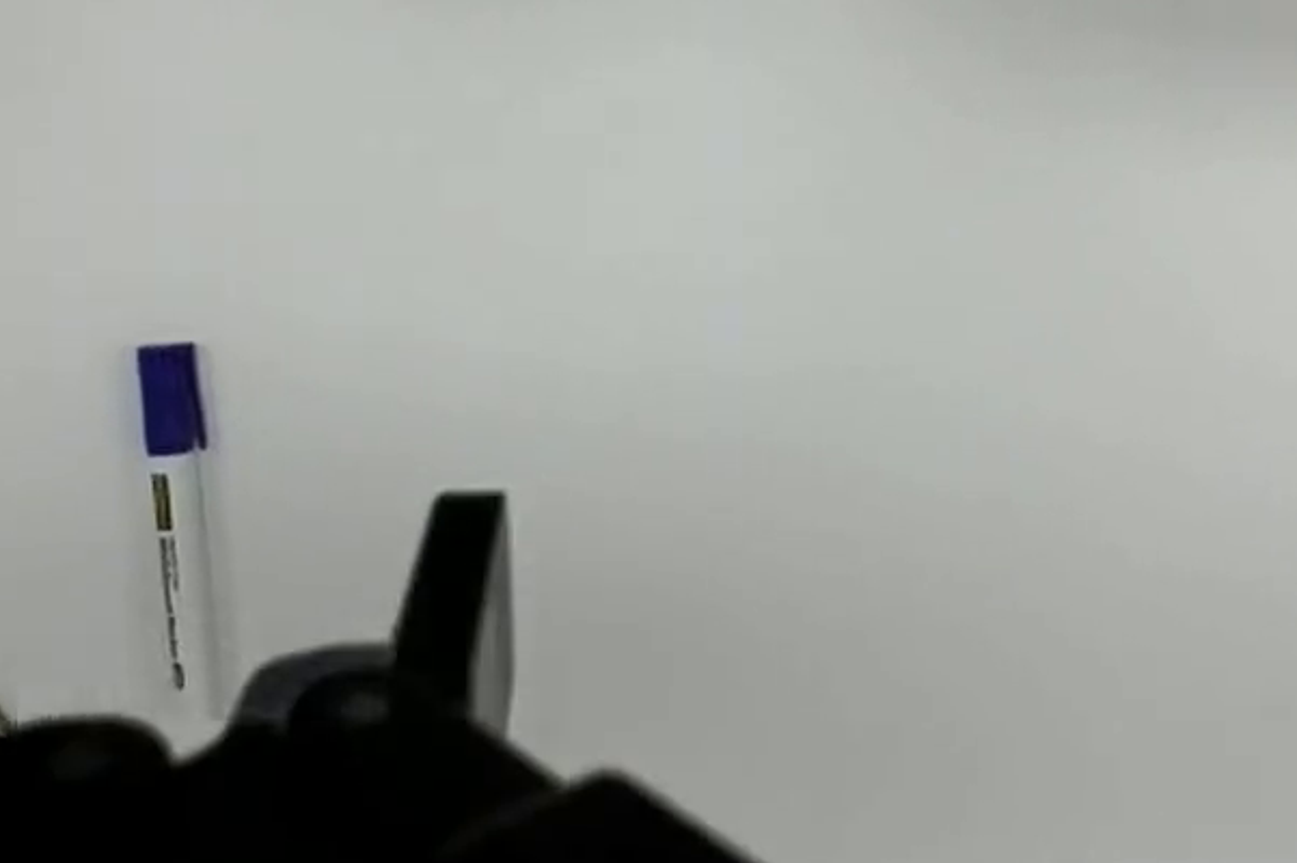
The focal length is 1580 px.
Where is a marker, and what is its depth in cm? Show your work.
Location: (173, 404)
Endpoints: (167, 346), (197, 694)
Span in the image = sqrt((197 - 167)^2 + (694 - 346)^2) = 349 px
Real span: about 12.3 cm
Distance from the camera = focal length * real span / span in the image = 1580 * 12.3 / 349 = 55.7 cm
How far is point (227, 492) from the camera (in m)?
0.55
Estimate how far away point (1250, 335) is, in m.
0.60
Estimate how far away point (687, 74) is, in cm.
55.8
